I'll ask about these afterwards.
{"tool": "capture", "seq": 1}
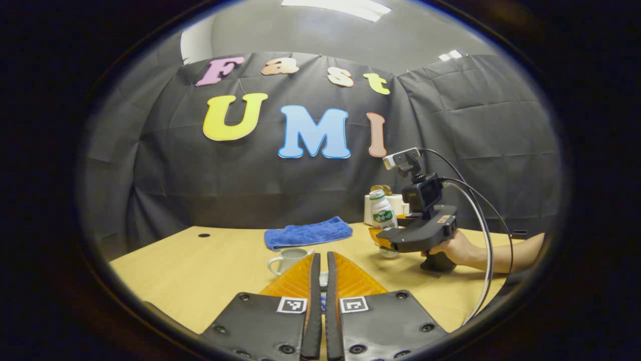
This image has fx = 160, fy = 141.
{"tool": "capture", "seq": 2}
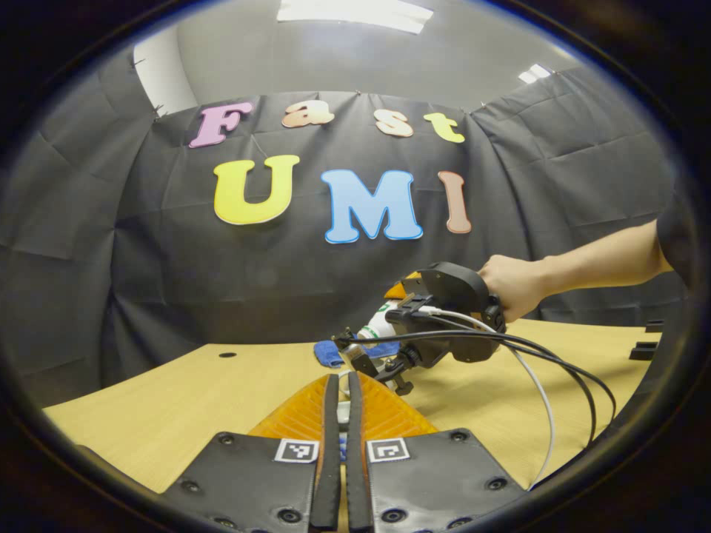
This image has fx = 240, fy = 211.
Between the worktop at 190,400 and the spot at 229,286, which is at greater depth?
spot at 229,286
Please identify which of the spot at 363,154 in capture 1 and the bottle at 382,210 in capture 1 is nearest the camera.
bottle at 382,210 in capture 1
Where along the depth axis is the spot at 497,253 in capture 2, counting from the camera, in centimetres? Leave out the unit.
93.2
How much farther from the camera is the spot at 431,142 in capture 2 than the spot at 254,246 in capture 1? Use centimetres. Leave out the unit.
48.5
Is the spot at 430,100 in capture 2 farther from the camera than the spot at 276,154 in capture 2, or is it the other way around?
spot at 430,100 in capture 2
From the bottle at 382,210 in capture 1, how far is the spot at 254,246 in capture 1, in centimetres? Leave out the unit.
44.4
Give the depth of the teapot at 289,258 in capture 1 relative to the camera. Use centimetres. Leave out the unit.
28.3
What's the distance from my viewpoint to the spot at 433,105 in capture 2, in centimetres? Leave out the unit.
104.5
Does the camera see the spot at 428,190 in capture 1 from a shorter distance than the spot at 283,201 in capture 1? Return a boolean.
True
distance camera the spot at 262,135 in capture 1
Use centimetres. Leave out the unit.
70.0
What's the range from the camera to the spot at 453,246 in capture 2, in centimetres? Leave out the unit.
91.6
